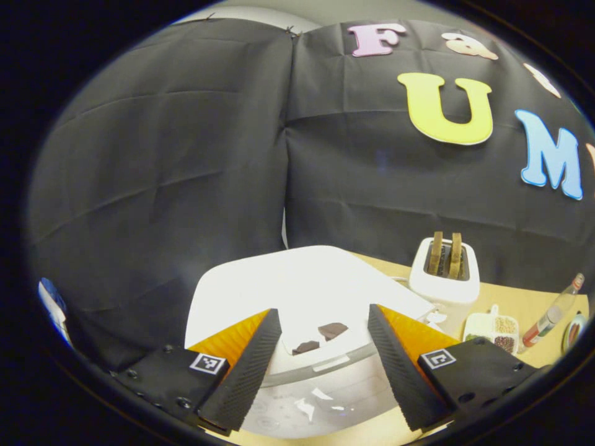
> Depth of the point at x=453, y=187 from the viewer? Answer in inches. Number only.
18.6
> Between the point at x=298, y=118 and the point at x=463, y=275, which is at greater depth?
point at x=298, y=118
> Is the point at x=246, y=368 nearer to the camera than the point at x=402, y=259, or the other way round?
point at x=246, y=368
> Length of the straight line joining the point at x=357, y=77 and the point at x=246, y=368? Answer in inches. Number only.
35.9
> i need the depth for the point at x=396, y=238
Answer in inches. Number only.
25.8
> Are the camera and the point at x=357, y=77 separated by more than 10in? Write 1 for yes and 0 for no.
1
